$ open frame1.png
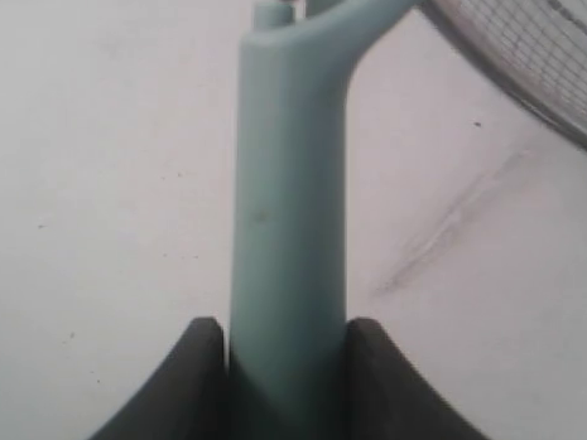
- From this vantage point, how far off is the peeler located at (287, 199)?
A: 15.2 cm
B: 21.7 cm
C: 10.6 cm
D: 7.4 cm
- C
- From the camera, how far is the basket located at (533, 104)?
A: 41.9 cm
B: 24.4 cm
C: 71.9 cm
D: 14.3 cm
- B
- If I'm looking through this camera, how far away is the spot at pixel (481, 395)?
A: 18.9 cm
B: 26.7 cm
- B
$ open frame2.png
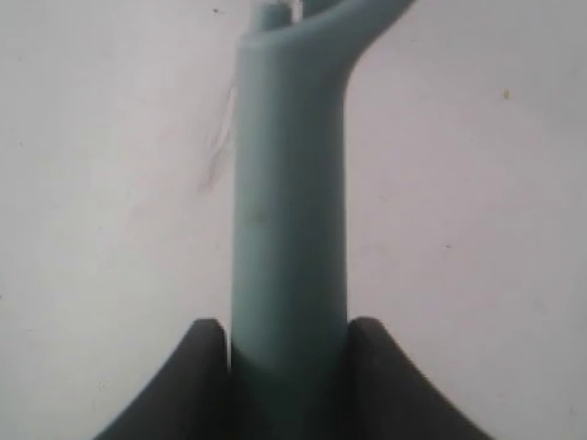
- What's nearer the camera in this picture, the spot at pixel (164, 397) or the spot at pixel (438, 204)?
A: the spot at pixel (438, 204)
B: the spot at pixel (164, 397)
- B
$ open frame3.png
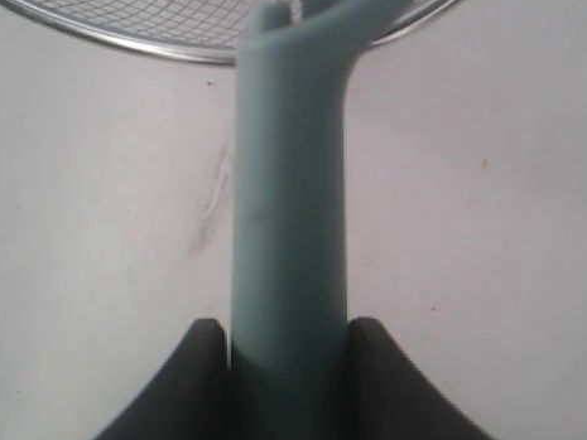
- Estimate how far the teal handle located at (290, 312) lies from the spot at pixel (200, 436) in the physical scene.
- 2.6 cm
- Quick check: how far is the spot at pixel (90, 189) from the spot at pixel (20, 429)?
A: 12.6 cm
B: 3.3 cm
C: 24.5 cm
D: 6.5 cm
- A
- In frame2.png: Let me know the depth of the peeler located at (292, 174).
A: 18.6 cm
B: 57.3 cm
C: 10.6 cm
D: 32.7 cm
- C
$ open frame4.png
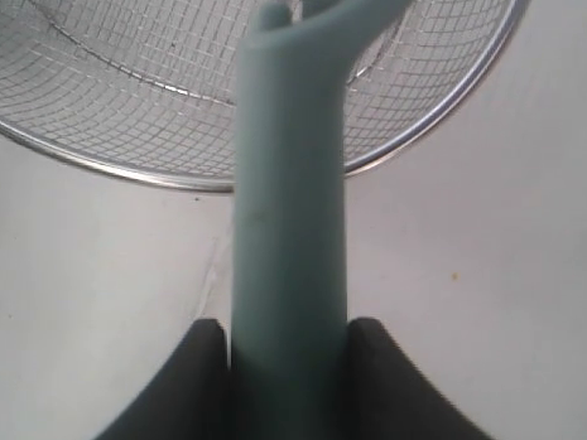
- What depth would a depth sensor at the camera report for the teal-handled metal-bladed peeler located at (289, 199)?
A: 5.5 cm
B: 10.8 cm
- B
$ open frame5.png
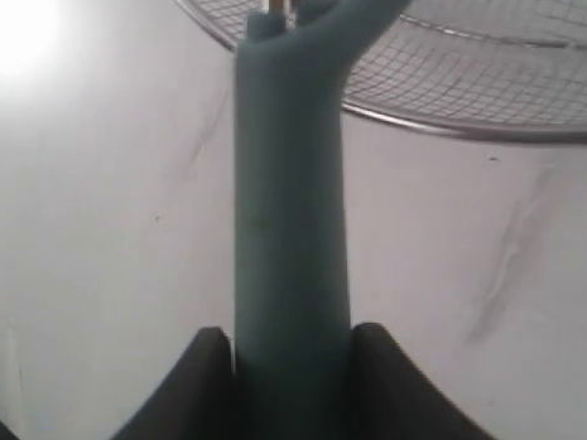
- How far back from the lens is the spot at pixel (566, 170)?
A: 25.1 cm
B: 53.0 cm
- A
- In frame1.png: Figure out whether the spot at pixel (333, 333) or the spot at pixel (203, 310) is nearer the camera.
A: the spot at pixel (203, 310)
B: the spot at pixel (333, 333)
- B
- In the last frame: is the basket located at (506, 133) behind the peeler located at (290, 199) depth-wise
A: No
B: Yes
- B
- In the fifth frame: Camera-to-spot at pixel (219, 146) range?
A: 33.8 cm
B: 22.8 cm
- A
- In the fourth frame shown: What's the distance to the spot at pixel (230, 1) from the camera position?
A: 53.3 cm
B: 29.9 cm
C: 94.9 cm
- B
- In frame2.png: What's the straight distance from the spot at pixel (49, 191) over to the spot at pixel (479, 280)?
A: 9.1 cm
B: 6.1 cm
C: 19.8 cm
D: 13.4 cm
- C
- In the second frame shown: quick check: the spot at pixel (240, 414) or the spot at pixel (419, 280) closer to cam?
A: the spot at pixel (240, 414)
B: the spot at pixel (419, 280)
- A
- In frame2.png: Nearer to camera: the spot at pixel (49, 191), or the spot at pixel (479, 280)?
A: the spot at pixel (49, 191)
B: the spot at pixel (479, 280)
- B
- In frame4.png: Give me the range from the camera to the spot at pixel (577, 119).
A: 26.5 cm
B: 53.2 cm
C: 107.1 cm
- A
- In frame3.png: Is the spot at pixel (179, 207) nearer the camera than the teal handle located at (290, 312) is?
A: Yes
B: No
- B
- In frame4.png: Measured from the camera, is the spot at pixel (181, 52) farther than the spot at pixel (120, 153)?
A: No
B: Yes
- B
